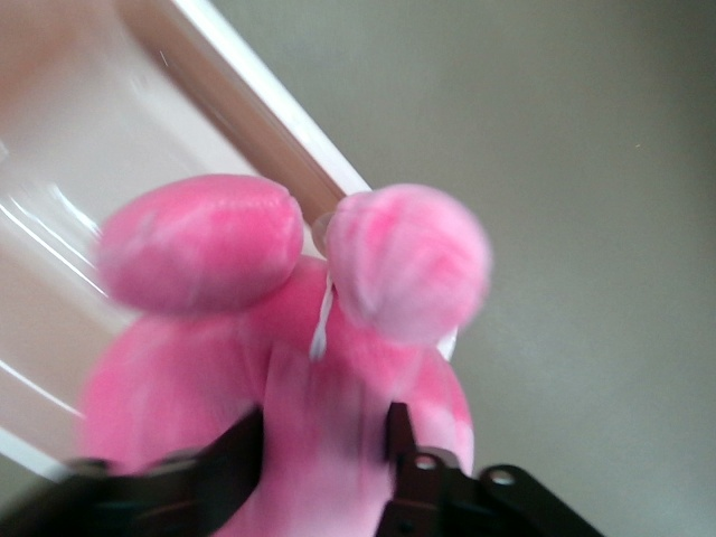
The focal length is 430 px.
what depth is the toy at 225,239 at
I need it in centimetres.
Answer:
Looks like 17.5 cm.
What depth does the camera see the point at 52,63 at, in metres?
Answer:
I'd say 0.308 m.
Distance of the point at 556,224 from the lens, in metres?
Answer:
The depth is 0.428 m.
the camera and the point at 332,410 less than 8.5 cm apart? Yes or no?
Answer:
no
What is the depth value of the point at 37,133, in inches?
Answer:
Depth: 12.4 in.
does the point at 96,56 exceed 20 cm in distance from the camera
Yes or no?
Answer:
yes
